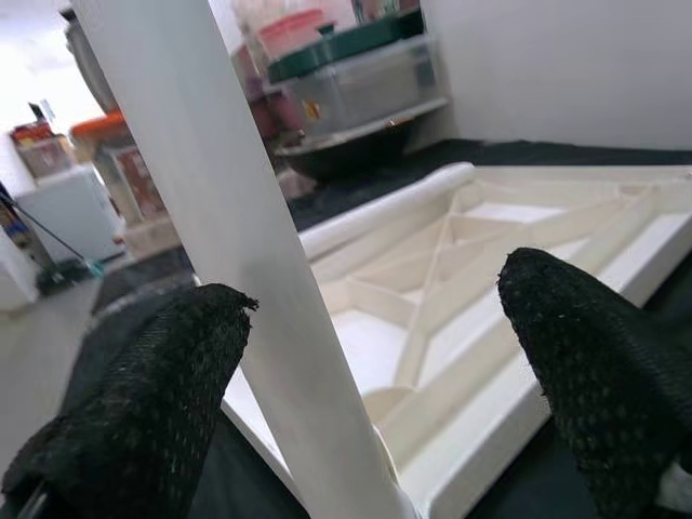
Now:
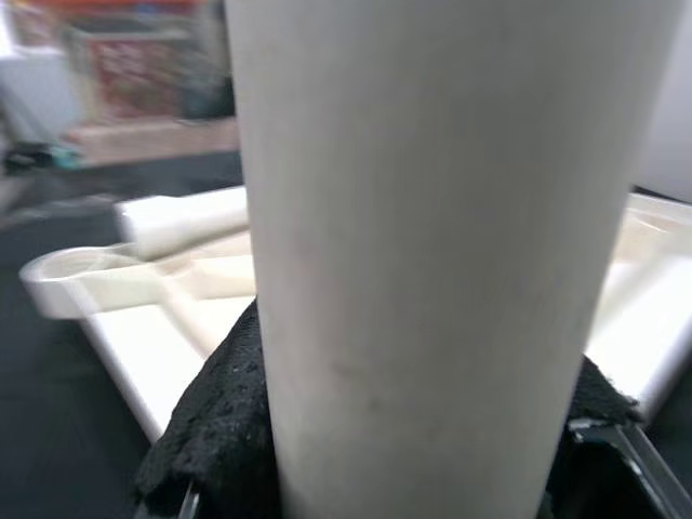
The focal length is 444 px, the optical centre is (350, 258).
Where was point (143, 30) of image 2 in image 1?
hidden
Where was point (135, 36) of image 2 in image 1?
hidden
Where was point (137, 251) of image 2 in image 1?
hidden
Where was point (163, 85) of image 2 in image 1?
hidden
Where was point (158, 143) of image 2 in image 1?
hidden
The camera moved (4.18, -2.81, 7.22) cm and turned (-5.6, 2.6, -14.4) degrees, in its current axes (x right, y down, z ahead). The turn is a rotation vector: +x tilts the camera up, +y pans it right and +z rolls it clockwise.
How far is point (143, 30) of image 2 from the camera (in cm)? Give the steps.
Match in image 1: hidden, so can't triangulate
Depth by eye ~ 91.6 cm
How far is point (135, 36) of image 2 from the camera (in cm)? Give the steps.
Match in image 1: hidden, so can't triangulate
Depth by eye ~ 91.6 cm
